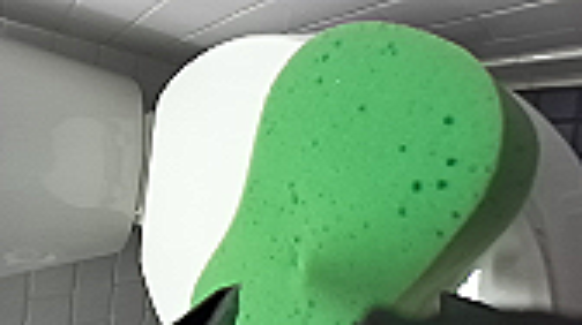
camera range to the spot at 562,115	46.7 cm
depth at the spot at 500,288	13.8 cm
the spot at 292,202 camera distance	14.5 cm
